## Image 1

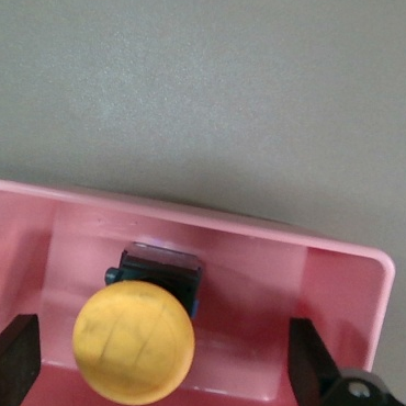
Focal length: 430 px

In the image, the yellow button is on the left.
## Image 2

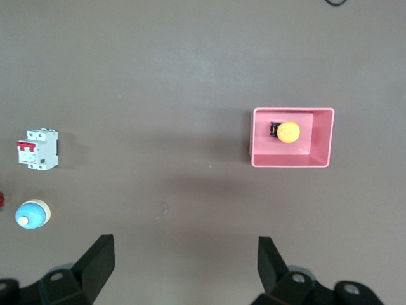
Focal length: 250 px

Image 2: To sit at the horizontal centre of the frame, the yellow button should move left.
